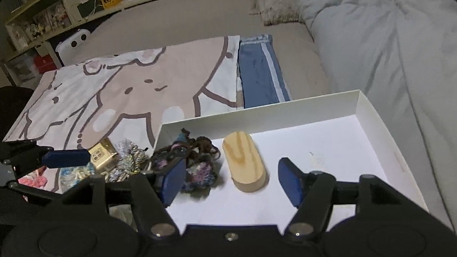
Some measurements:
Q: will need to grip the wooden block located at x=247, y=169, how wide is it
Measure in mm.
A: Something like 44 mm.
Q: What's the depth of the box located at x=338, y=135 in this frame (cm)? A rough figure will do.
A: The camera is 33 cm from the box located at x=338, y=135.
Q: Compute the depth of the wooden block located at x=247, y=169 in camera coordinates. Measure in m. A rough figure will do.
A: Close to 0.29 m.
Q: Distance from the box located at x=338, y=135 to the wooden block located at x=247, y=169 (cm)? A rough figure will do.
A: Best guess: 15 cm.
